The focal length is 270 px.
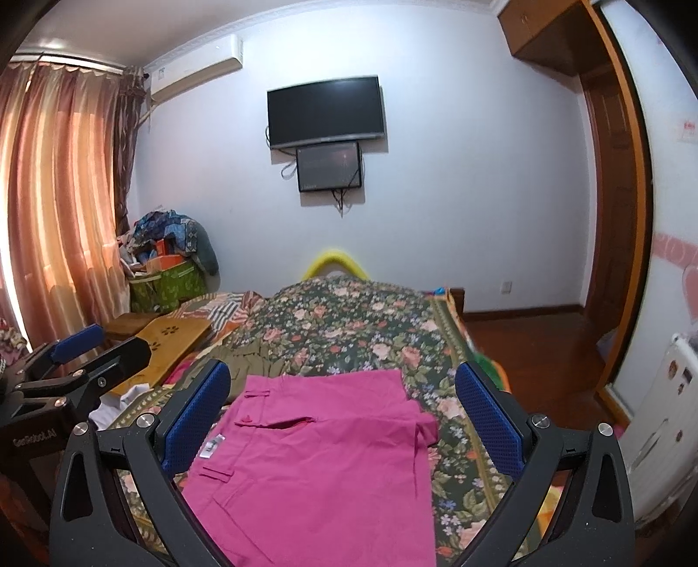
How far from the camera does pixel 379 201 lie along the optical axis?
5.366 ft

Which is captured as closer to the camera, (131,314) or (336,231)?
(131,314)

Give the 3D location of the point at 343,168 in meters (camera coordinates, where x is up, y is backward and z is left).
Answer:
(0.740, -1.518, -0.014)

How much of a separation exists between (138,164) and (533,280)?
3.415 metres

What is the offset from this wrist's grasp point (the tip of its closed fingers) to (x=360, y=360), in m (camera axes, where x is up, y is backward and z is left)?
(-0.116, -0.441, -0.041)

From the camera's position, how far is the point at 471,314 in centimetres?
182.3

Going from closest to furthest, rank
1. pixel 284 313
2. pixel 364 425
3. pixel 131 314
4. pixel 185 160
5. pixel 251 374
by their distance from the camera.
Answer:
1. pixel 364 425
2. pixel 251 374
3. pixel 284 313
4. pixel 131 314
5. pixel 185 160

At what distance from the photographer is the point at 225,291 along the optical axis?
195.5 centimetres

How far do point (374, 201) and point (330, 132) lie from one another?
523 mm

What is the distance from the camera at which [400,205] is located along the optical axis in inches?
64.15

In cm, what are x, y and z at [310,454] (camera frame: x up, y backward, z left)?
(-21.8, -30.8, 4.0)

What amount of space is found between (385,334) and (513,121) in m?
1.807

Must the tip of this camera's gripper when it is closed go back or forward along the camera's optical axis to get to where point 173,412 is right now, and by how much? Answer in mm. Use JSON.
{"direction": "back", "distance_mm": 59}

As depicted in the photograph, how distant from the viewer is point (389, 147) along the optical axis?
1.508 metres

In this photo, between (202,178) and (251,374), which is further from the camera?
(202,178)

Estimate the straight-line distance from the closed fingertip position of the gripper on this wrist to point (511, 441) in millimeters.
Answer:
86

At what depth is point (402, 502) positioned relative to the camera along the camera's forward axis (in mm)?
234

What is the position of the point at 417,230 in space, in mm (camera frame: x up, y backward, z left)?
(386, -1671, -493)

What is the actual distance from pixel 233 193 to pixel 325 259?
809mm

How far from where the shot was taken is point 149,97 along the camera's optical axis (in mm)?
1447

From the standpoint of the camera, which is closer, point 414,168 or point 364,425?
point 364,425

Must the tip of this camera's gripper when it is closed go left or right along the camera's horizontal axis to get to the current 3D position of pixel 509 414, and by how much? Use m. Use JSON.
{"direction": "right", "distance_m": 0.056}

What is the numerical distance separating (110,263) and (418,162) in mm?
2221

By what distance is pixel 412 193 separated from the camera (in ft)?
5.227

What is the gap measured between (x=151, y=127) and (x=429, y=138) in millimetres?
2245

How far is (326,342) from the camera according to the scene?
2.112 feet

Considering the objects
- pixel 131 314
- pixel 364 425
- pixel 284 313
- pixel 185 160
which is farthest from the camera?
pixel 185 160
